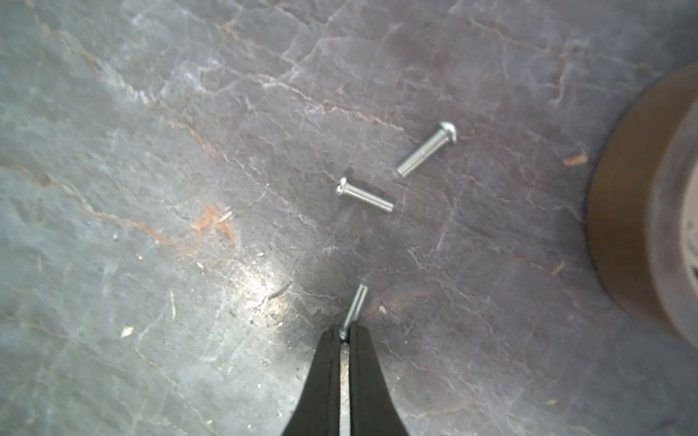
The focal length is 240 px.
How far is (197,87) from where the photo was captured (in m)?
0.09

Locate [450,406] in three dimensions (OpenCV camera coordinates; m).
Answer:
(0.045, 0.077, 0.102)

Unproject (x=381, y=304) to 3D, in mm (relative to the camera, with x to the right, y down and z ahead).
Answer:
(15, 35, 99)

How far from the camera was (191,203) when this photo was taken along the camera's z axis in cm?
9.6

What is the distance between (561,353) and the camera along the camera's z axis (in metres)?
0.10

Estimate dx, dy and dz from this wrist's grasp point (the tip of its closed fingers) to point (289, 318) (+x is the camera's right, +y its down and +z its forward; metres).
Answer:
(-0.023, -0.010, 0.004)

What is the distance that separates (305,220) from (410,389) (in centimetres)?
7.9

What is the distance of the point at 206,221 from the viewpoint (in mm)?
96

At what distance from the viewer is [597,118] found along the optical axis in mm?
91

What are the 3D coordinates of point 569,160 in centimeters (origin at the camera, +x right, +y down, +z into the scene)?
(8.6, -1.8, 9.3)

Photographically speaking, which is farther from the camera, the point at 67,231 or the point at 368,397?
the point at 67,231

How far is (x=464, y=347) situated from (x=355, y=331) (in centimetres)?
4.6

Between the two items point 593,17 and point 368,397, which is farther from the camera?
point 593,17

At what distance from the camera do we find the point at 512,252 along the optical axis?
0.315ft

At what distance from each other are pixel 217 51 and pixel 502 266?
0.13 m

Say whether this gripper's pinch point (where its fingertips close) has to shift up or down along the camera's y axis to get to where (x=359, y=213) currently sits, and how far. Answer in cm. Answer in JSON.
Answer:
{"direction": "up", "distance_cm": 5.0}

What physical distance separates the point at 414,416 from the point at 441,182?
0.09 metres

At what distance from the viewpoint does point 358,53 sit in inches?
3.54

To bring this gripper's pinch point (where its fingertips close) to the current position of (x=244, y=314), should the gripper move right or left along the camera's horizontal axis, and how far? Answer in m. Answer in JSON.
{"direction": "left", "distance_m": 0.041}

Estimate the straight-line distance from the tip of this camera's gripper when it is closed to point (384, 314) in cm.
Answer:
2.0

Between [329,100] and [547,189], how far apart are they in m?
0.09

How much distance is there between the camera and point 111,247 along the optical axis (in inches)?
3.85

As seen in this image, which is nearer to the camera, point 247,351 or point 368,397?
point 368,397

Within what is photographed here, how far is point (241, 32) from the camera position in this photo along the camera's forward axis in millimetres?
90

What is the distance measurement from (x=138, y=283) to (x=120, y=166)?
0.04m
